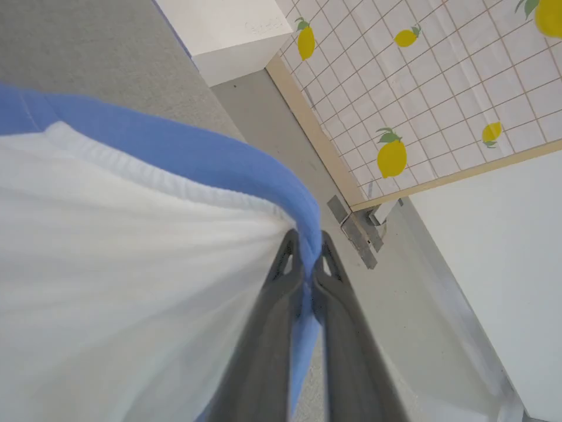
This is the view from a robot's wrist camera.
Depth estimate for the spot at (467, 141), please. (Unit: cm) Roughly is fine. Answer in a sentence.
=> The spot at (467, 141) sits 55 cm from the camera.
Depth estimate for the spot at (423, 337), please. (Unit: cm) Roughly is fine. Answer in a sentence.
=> The spot at (423, 337) sits 95 cm from the camera.
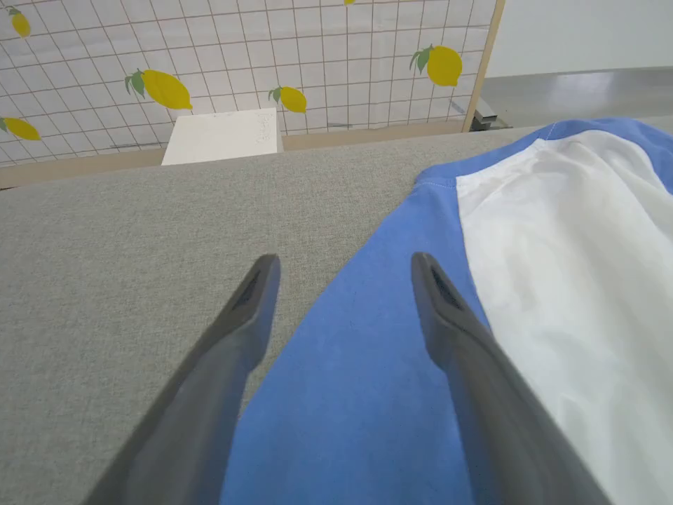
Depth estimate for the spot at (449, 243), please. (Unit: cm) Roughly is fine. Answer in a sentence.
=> The spot at (449, 243) sits 21 cm from the camera.
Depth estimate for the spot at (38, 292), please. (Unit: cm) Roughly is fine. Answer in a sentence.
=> The spot at (38, 292) sits 21 cm from the camera.
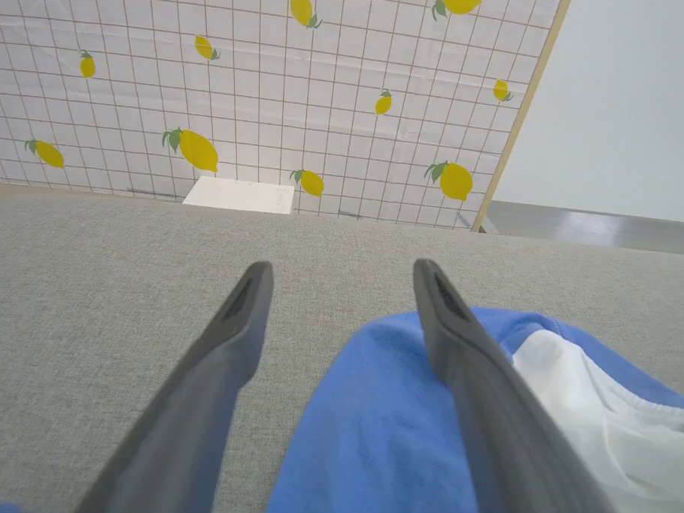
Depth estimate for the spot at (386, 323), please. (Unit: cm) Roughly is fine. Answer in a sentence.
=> The spot at (386, 323) sits 23 cm from the camera.
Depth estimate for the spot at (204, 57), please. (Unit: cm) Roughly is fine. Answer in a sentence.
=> The spot at (204, 57) sits 68 cm from the camera.
